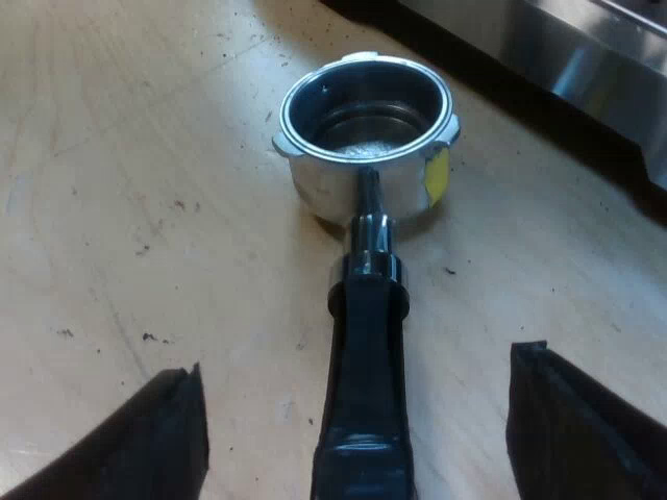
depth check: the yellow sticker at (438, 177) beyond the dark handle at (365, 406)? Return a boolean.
true
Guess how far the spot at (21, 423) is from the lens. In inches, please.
about 8 inches
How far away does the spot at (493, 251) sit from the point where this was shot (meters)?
about 0.23 meters
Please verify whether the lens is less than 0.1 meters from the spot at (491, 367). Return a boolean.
false
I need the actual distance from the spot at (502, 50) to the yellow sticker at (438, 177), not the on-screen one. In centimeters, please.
about 7 centimeters
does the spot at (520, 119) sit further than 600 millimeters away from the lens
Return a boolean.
false
